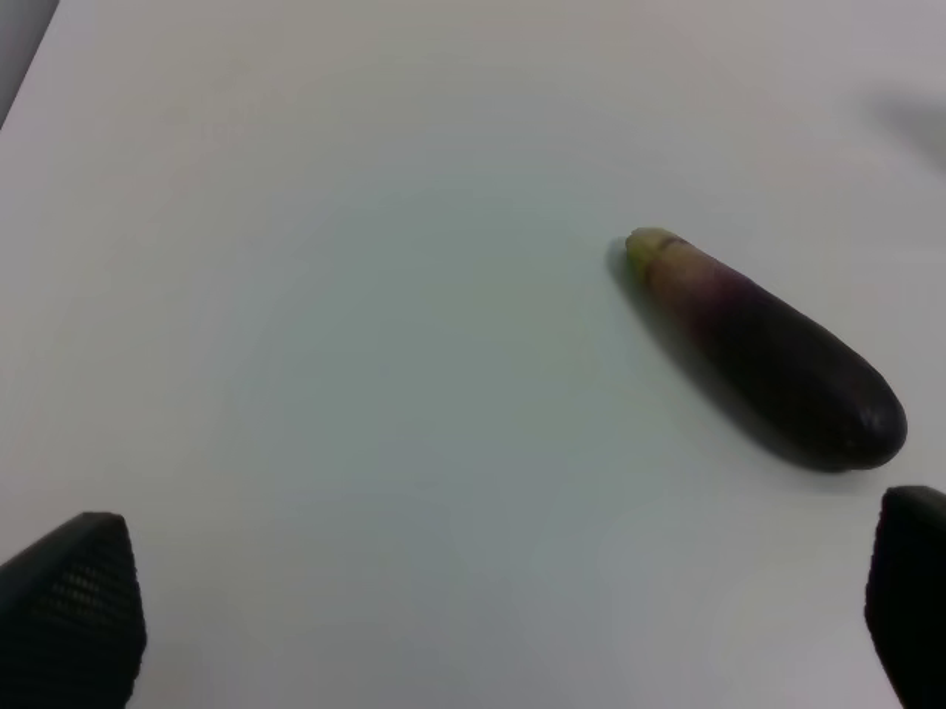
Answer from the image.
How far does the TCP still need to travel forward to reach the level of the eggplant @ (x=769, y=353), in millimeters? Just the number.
259
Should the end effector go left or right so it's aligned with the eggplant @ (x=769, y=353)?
right
